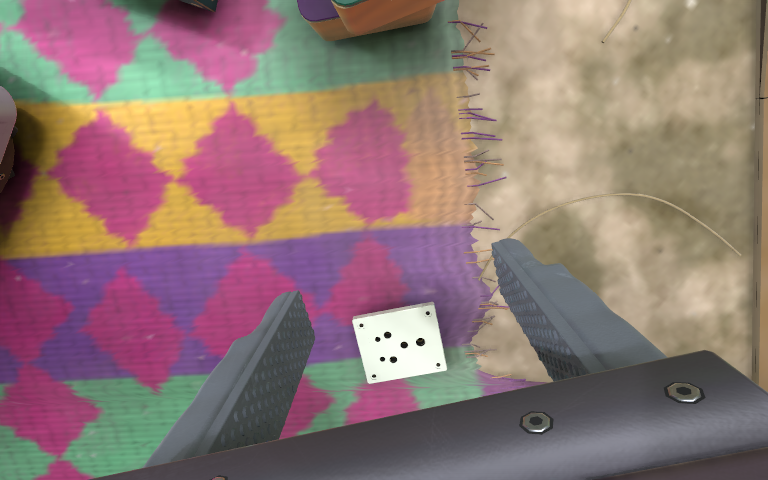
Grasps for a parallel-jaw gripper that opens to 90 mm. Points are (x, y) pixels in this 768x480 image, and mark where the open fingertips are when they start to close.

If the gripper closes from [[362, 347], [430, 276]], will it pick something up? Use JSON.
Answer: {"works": false, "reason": "finger_hits_object"}

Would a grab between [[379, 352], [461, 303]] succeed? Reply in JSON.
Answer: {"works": false, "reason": "finger_hits_object"}

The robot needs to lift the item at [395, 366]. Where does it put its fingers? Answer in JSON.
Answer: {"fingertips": [[348, 341], [452, 322]]}

